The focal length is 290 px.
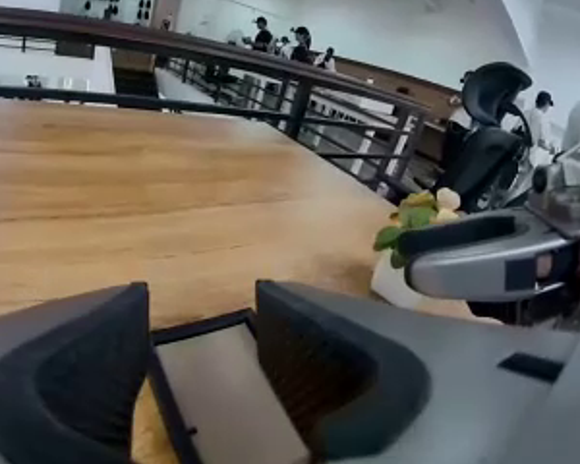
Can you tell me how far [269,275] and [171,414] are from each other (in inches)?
7.77

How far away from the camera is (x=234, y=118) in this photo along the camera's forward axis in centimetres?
91.0

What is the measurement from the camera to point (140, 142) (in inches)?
19.96

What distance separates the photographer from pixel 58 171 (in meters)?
0.330

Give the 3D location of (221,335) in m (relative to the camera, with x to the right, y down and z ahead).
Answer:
(-0.056, 0.093, 0.259)

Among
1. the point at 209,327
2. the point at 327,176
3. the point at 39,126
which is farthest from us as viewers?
the point at 327,176

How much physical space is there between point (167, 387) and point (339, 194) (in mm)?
531

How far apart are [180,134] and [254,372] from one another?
1.797ft

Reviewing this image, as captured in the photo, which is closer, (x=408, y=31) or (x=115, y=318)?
(x=115, y=318)

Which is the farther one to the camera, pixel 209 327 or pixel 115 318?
pixel 209 327

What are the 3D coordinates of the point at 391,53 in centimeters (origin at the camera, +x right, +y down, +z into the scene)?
(198.2, -298.7, 465.2)

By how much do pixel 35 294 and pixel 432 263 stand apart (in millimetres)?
301

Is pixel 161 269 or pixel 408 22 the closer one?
pixel 161 269

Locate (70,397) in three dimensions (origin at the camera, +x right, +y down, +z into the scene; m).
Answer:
(-0.048, 0.044, 0.057)

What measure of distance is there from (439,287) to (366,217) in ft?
1.388

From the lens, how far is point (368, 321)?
72 mm

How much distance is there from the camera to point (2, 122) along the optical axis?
344 millimetres

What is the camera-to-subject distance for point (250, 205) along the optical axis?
1.553 feet

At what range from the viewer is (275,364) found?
99 millimetres

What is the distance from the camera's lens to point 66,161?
35.4cm

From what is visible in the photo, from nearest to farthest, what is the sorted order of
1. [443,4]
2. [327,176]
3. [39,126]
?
[39,126] → [327,176] → [443,4]

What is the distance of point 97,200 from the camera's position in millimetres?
326

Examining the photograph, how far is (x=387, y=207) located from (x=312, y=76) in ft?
2.322
